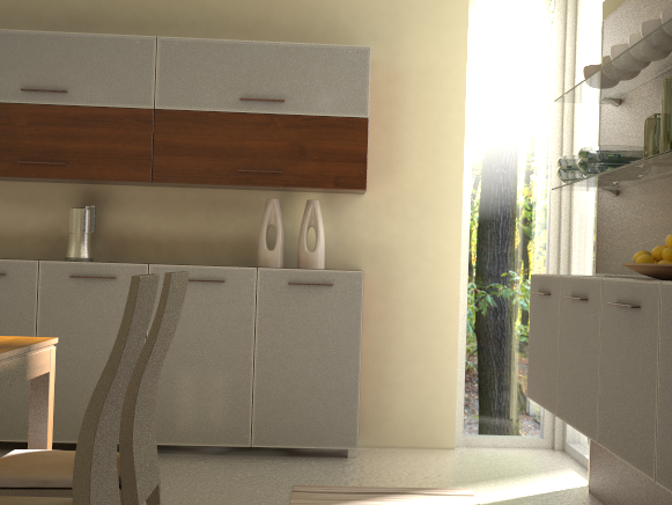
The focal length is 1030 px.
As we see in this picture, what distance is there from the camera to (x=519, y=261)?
6047mm

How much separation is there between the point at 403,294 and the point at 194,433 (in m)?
1.40

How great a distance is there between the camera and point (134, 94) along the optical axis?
5575 millimetres

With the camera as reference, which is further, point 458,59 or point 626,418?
point 458,59

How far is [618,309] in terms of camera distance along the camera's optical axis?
327 centimetres

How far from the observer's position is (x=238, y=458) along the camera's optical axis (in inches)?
217

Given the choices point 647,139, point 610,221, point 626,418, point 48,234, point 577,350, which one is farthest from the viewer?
point 48,234

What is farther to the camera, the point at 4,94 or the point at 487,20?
the point at 487,20

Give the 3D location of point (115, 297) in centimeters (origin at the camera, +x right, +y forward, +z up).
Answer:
(-118, 556, -24)

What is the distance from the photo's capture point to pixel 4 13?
591 centimetres

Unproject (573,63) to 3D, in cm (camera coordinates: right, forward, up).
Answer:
(140, 599, 112)

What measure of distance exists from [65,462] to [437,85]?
3695mm

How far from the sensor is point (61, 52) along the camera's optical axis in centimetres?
557

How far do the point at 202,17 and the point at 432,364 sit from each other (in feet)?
7.83

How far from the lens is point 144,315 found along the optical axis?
2.37m

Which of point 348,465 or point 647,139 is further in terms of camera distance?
point 348,465

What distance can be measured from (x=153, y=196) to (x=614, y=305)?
3.36 metres

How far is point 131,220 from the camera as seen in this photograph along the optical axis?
233 inches

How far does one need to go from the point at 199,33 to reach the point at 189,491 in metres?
2.65

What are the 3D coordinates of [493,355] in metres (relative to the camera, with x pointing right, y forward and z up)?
(0.93, 6.04, -0.61)

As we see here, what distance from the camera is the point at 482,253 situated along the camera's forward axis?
238 inches

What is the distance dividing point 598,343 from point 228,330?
2553mm

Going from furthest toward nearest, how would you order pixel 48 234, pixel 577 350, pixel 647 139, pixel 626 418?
1. pixel 48 234
2. pixel 577 350
3. pixel 647 139
4. pixel 626 418
